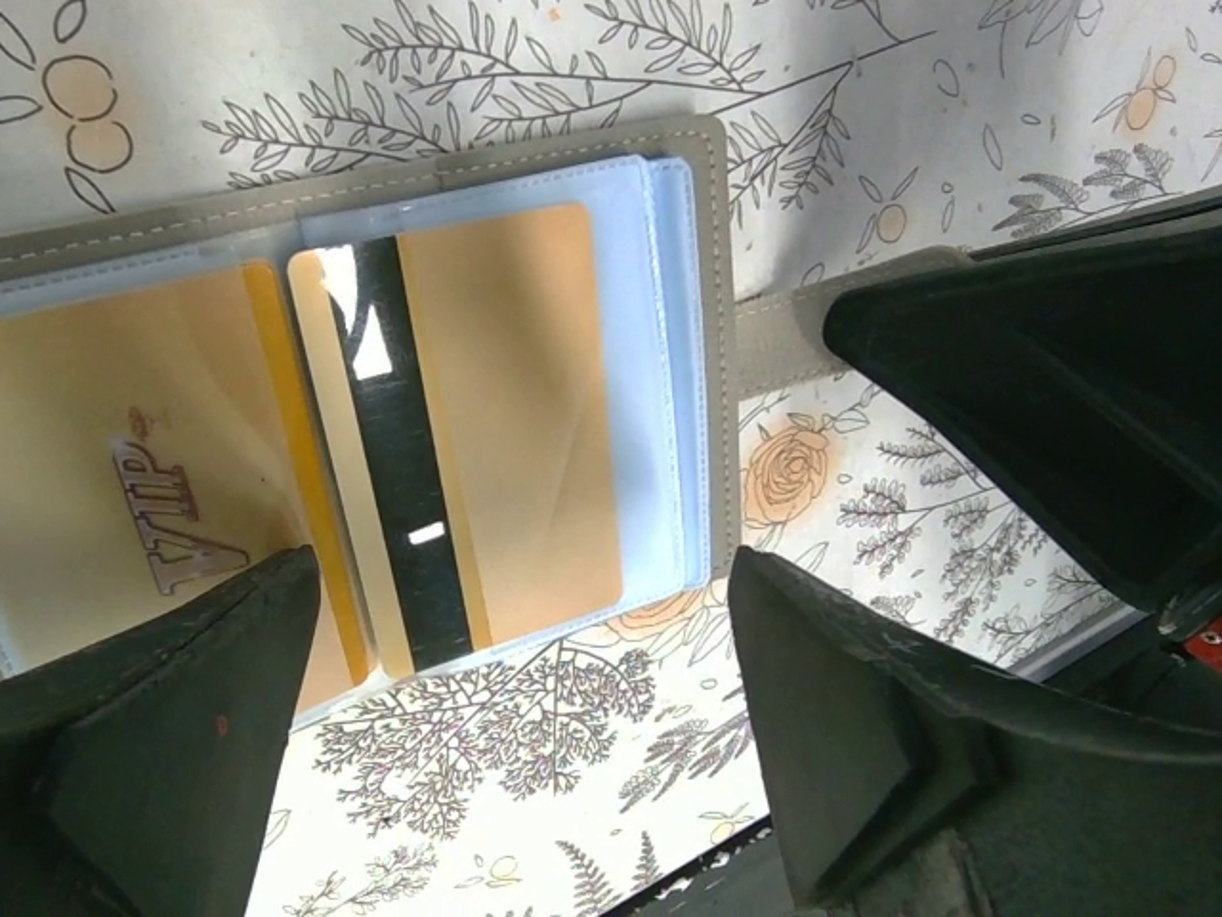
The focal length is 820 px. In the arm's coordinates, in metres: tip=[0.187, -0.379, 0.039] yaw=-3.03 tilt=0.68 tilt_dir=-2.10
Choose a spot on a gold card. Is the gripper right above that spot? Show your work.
Gold card: at (105, 411)
Spot straight below the gripper: (492, 535)
Gap right in the picture ≈ -0.065 m
Gap up in the picture ≈ 0.033 m
Picture right, in the arm's axes = (cos(yaw), sin(yaw)) = (cos(-3.03), sin(-3.03)) = (-0.994, -0.111)
Picture up, in the arm's axes = (-sin(yaw), cos(yaw)) = (0.111, -0.994)
Move = gap right · picture right + gap up · picture up = -0.065 · (-0.994, -0.111) + 0.033 · (0.111, -0.994) = (0.068, -0.026) m
Goal = tip + move = (0.187, -0.379) + (0.068, -0.026) = (0.255, -0.405) m
Distance to move = √(0.068² + (-0.026)²) = 0.073 m
Lined up (within 0.02 m)? 0.073 ≥ 0.02, so no
